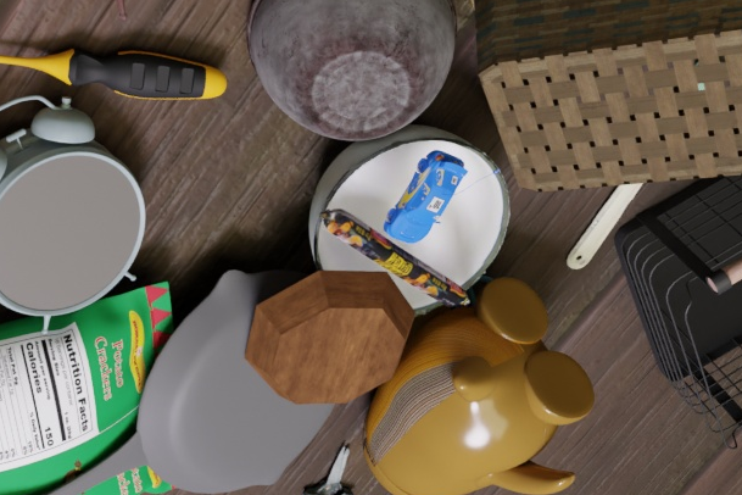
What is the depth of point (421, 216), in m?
0.805
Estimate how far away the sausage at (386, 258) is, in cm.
80.5
